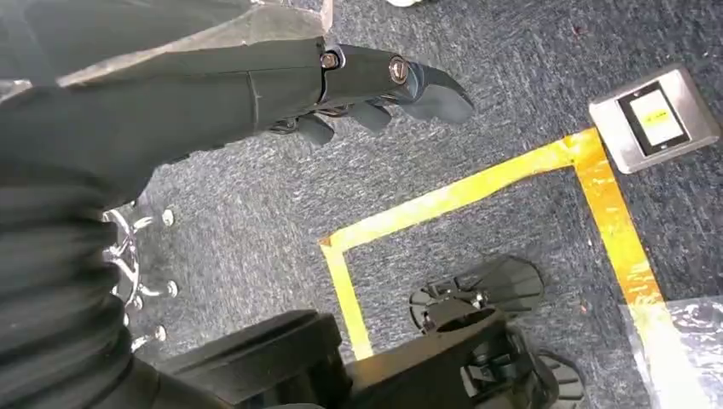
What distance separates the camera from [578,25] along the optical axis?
0.54 meters

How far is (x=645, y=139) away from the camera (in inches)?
19.65

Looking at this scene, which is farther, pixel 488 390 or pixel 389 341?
pixel 389 341

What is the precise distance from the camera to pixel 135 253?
1073 mm

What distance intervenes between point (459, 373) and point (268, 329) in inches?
4.39

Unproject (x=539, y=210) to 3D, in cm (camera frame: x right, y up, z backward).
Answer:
(26.6, -0.6, -56.6)

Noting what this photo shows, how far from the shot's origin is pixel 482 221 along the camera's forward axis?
1.991 ft

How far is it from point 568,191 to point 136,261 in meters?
1.13

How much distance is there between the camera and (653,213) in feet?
1.63

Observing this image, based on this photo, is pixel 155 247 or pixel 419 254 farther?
pixel 155 247

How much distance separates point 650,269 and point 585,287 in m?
0.09

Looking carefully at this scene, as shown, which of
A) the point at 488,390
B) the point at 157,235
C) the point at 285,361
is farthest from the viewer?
the point at 157,235

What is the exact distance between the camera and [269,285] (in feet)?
2.72

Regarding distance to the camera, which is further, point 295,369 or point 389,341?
point 389,341

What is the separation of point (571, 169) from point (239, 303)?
29.67 inches

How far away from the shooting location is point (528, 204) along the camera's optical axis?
57.3 cm

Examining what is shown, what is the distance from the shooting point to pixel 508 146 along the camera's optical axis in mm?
587

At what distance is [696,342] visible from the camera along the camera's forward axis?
478 mm

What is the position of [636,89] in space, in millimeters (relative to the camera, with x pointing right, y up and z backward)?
(377, 165, -506)

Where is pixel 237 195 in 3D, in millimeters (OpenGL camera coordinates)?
(-314, 26, -877)

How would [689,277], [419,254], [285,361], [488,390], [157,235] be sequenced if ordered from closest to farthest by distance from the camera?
1. [285,361]
2. [488,390]
3. [689,277]
4. [419,254]
5. [157,235]

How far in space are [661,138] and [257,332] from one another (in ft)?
1.89

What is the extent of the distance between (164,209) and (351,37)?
69.8 centimetres
